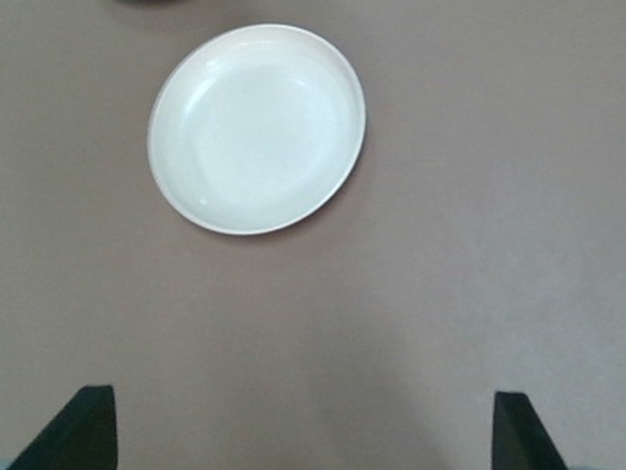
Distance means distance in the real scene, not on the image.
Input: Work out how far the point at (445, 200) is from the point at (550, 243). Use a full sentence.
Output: The 3D distance between the point at (445, 200) and the point at (550, 243) comes to 3.6 inches.
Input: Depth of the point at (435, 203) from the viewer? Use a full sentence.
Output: The distance from the camera to the point at (435, 203) is 21.0 inches.
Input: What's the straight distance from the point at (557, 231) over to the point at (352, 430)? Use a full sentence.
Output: The Euclidean distance from the point at (557, 231) to the point at (352, 430) measures 8.8 inches.
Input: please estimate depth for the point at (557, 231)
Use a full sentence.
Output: In this image, the depth of the point at (557, 231) is roughly 19.9 inches.
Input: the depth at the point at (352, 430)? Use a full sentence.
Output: The camera sees the point at (352, 430) at a depth of 20.1 inches.
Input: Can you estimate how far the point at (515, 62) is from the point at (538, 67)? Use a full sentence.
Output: Measured in 3D, the distance from the point at (538, 67) to the point at (515, 62) is 0.8 inches.
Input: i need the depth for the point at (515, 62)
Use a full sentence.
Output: From where the picture was taken, the point at (515, 62) is about 21.4 inches away.
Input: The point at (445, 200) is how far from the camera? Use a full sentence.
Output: The estimated depth of the point at (445, 200) from the camera is 21.0 inches.
